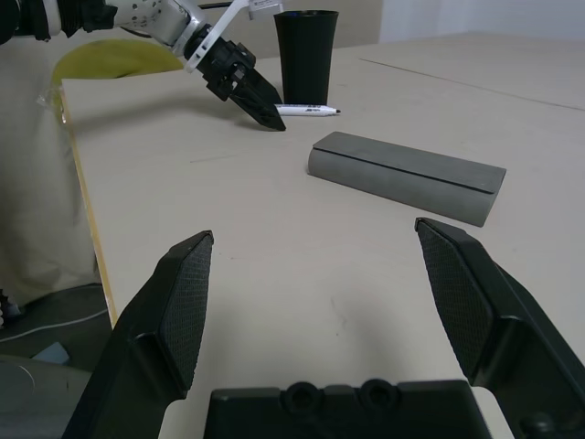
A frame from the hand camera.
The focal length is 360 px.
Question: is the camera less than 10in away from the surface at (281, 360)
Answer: yes

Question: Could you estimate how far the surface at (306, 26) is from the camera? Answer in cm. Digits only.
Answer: 41.3

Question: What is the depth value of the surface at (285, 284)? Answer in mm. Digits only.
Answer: 228

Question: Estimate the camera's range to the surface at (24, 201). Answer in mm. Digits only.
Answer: 1039

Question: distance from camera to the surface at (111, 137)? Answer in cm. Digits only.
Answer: 41.9

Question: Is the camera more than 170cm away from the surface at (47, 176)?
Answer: no

